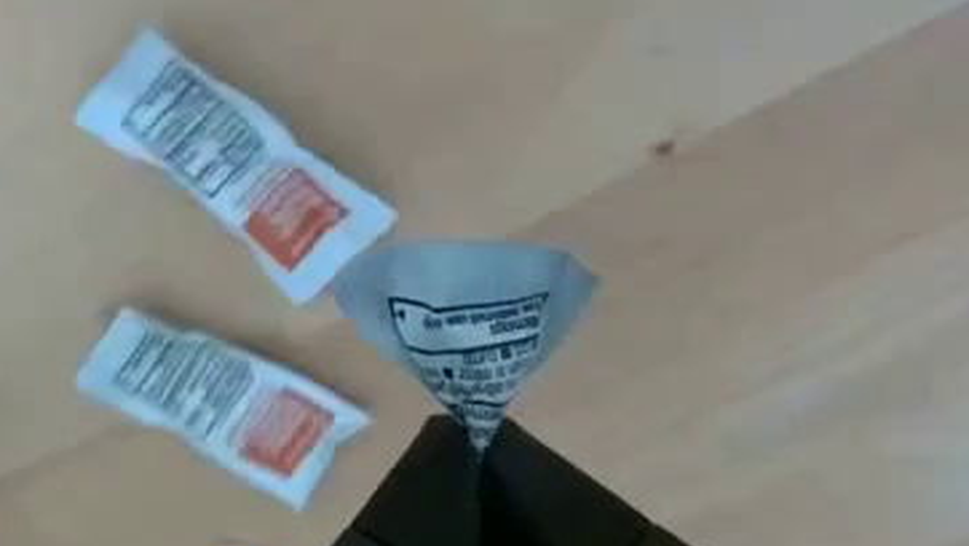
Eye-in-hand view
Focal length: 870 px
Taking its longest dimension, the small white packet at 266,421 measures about 5.8 centimeters.
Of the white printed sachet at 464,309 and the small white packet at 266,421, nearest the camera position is the white printed sachet.
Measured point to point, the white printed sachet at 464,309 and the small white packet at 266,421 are 10.3 centimeters apart.
